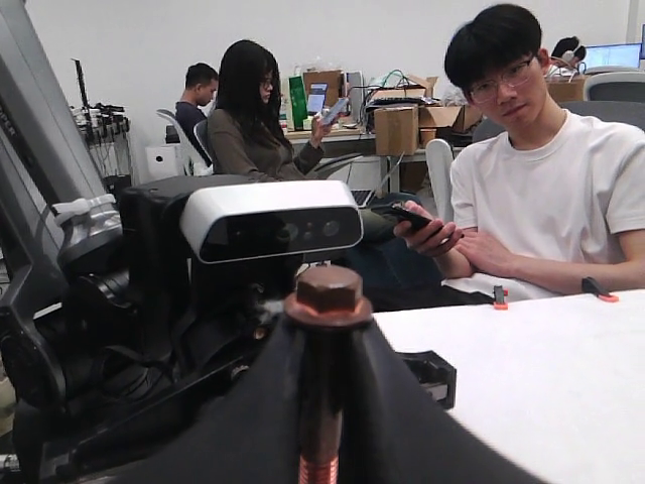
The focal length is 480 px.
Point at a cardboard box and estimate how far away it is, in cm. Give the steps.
Pixel: (395, 123)
Edge pixels: (395, 107), (398, 154)
Size in the image = sqrt((398 - 395)**2 + (154 - 107)**2) = 47 px
Physical size ~ 18.6 cm
Depth = focal length * physical size / size in the image = 480 * 18.6 / 47 = 190.0 cm
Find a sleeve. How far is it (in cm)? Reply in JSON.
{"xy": [626, 209], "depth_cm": 81.3}
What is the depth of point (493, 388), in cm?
47.6
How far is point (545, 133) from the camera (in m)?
0.91
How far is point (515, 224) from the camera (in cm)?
95.4
